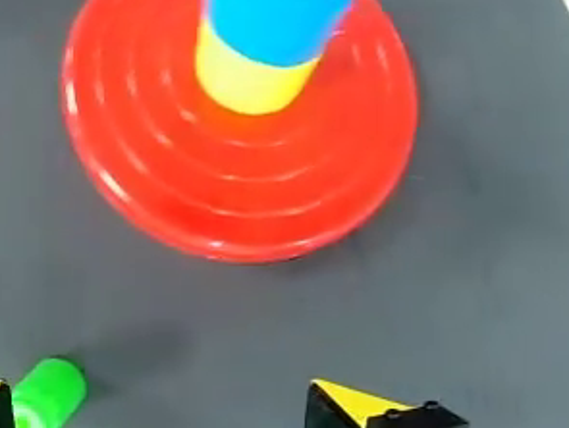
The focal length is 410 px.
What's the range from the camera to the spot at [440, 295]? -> 0.215 m
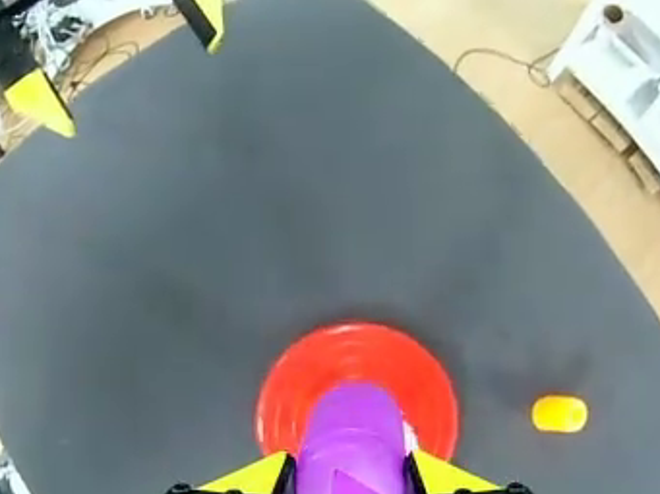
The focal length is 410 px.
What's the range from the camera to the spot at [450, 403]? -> 0.313 m
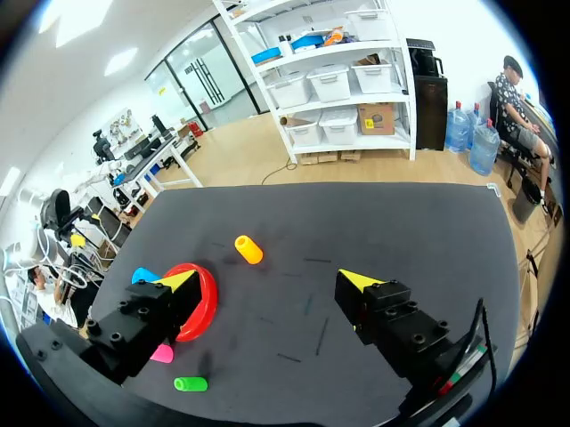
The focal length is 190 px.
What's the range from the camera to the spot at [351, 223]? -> 0.315 m
